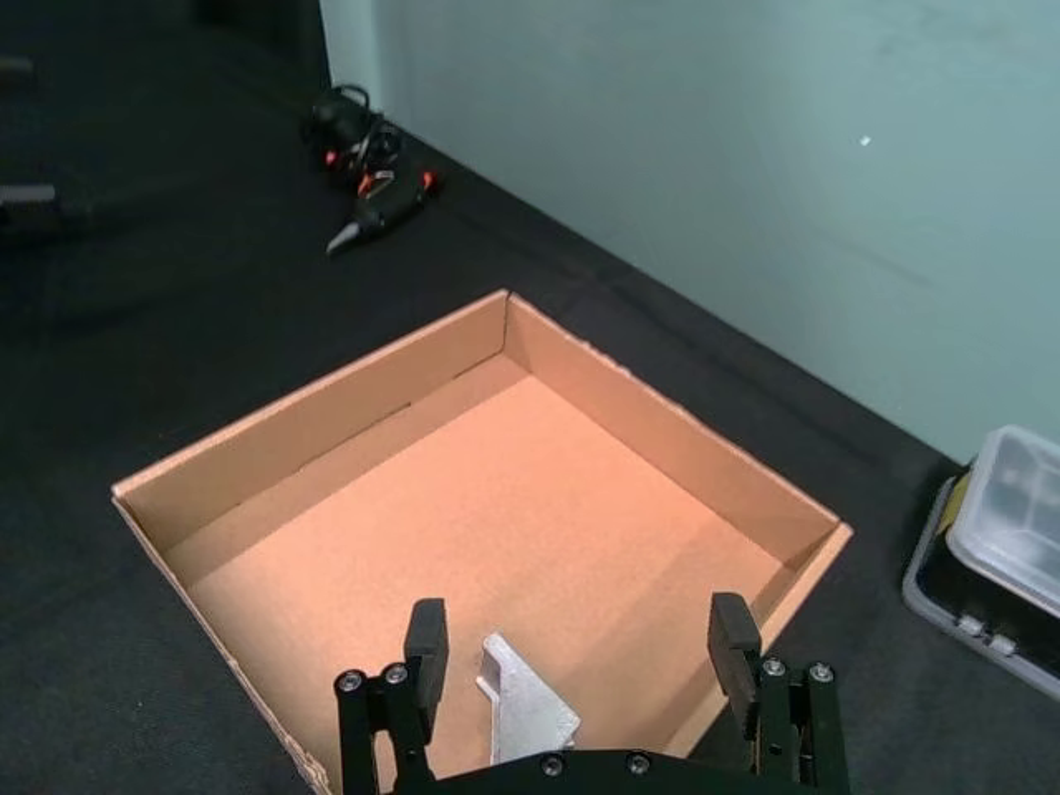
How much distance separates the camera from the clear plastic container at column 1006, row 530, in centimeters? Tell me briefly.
Roughly 25.2 cm from the viewpoint.
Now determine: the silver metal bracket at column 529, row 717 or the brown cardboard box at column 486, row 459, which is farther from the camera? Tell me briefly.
Farther: the brown cardboard box
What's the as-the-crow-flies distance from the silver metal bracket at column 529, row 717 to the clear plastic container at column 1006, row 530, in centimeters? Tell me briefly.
Around 20.0 cm, point to point.
